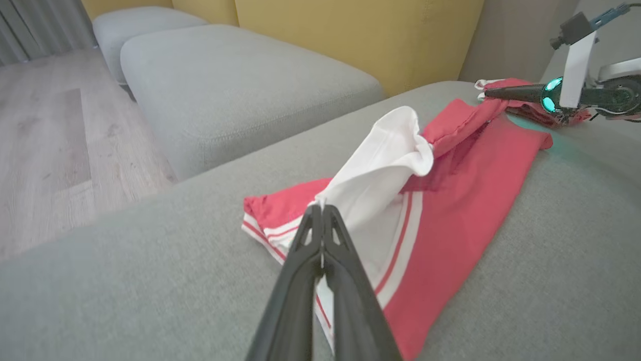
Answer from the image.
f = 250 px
<question>What's the depth to the garment near [454, 203] (m)? Digits only.</question>
<answer>0.242</answer>
<question>What's the range from the camera to the yellow backrest near [351, 33] (m)? Digits only.</question>
<answer>0.779</answer>
<question>Work out how far point [153, 243] is from the camera's viewpoint. I need it in m. Digits only.</question>
<answer>0.235</answer>
